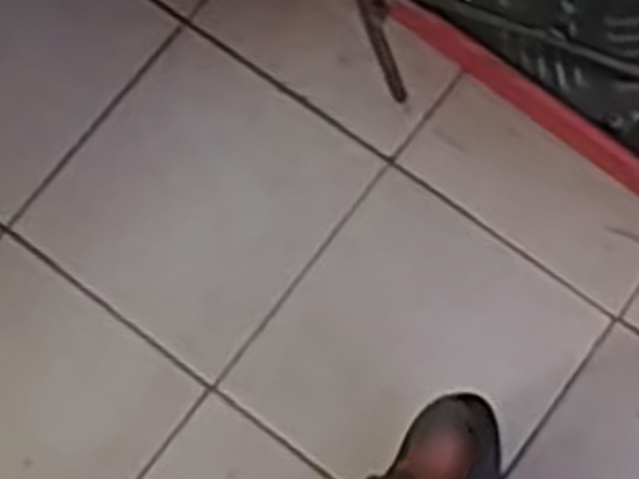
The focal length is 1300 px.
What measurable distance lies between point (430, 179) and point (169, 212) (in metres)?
0.190

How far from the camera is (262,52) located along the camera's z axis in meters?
0.991

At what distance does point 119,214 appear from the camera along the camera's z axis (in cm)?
98.9

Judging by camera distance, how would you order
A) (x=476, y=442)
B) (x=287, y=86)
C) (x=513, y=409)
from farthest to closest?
1. (x=287, y=86)
2. (x=513, y=409)
3. (x=476, y=442)

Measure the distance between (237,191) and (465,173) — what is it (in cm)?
16.6

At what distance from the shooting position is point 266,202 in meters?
0.960

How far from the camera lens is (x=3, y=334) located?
0.980 m

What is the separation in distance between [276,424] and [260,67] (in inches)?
10.37

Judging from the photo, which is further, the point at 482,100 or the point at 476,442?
the point at 482,100

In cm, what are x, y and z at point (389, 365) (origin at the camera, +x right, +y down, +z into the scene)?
(4.9, 8.7, 90.7)

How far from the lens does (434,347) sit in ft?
2.950

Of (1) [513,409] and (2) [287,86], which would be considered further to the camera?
(2) [287,86]

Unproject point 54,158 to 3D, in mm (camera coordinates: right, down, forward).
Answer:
(-191, -61, 1014)

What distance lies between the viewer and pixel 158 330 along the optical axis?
0.952 m

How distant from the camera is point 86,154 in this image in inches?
39.81

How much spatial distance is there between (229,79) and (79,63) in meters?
0.122

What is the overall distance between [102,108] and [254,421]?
0.269 m

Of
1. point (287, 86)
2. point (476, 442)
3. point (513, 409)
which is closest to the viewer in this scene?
point (476, 442)

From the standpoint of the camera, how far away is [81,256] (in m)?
0.987

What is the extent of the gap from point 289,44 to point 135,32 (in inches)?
4.84

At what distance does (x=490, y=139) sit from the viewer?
0.937 m

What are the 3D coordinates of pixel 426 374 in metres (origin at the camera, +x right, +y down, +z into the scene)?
(0.073, 0.092, 0.897)
